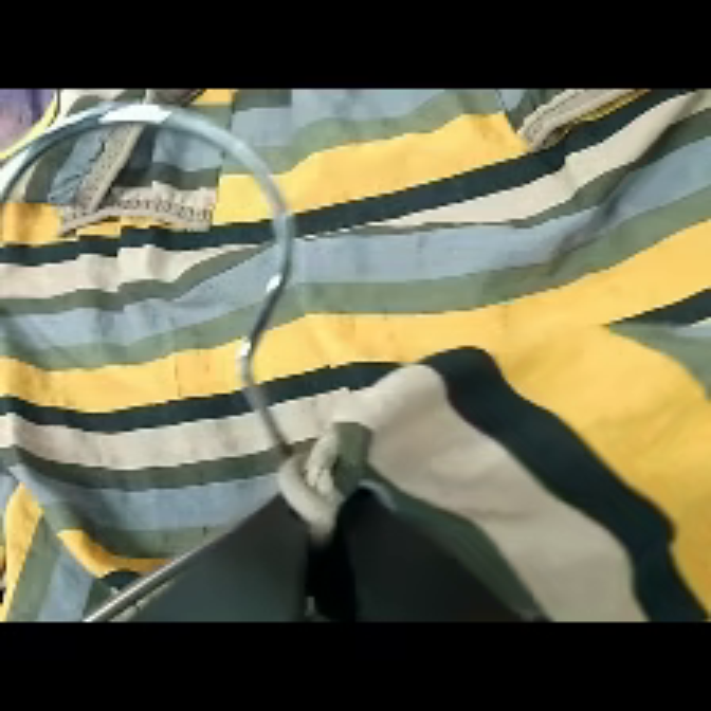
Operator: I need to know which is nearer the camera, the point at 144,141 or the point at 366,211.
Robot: the point at 366,211
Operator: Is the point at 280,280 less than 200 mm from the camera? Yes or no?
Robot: no
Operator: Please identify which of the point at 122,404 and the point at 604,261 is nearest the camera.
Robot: the point at 604,261
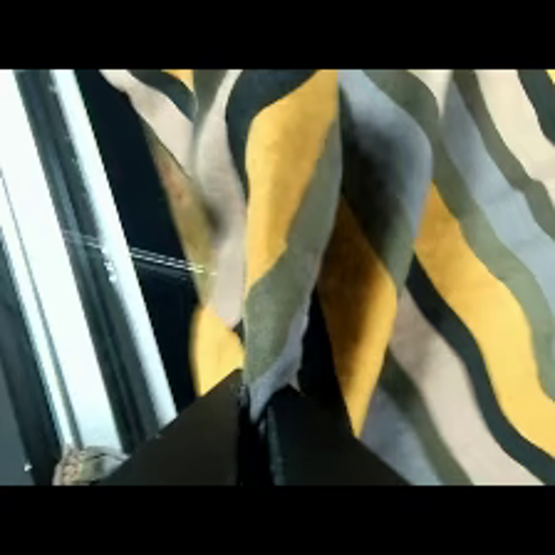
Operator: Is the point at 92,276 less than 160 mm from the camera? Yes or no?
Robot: no
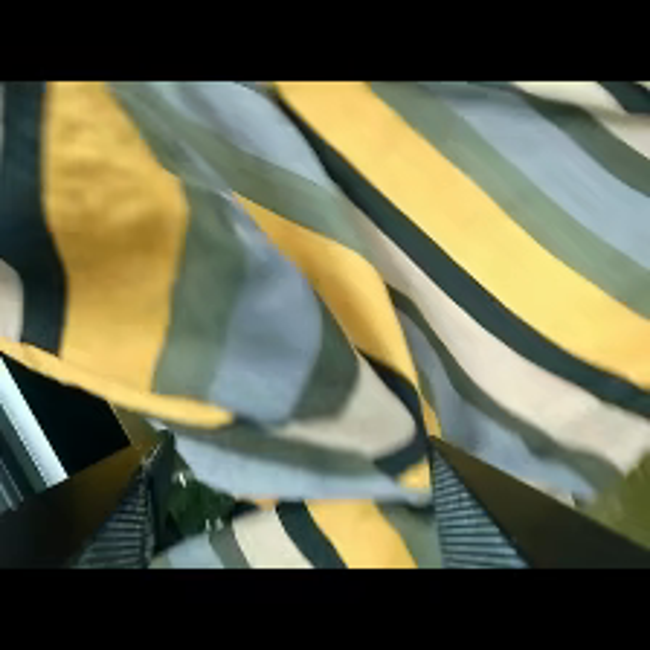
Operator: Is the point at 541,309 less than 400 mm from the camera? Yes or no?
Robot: yes
